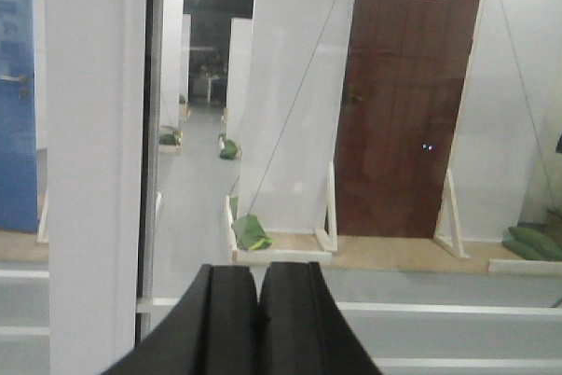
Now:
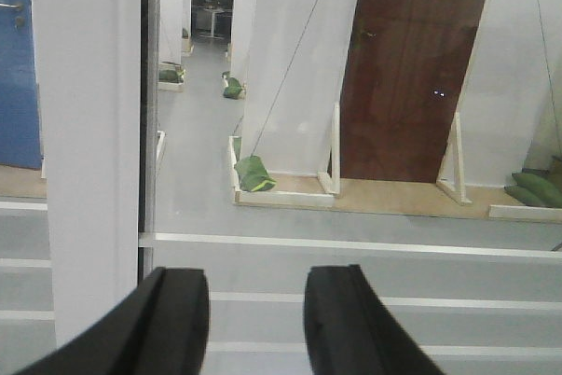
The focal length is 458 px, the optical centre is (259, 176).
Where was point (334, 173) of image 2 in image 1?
[331, 231]
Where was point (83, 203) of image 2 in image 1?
[80, 268]
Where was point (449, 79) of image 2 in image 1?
[438, 138]
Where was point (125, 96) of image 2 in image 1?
[124, 162]
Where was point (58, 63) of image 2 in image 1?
[59, 133]
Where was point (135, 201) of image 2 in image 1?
[132, 265]
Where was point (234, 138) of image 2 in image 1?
[231, 198]
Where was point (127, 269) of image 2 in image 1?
[123, 334]
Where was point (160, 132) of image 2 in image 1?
[158, 194]
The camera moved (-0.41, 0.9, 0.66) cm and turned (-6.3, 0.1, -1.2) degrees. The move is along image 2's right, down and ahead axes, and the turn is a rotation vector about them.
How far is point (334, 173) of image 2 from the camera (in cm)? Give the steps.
Same point in image 1: (331, 231)
Lens distortion: small
Without the rotation = (331, 231) rotated by (6.3, -0.1, 1.2) degrees = (329, 182)
Shift in y = 182 − 173 = 9 px, too small to triangulate
Depth by eye ≈ 46.6 cm
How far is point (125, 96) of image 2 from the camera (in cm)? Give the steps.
Same point in image 1: (124, 162)
Lens distortion: small
Without the rotation = (124, 162) rotated by (6.3, -0.1, 1.2) degrees = (123, 108)
Shift in y = 108 − 96 = 12 px
Pixels from centre = 108 − 176 = -68 px
Depth = (focal length × move down − pixels from centre × move ahead) / shift = (458 × 0.9 − (-68) × 0.66) / 12 = (412.2 − (-44.88)) / 12 = 457.08 / 12 = 38.1 cm
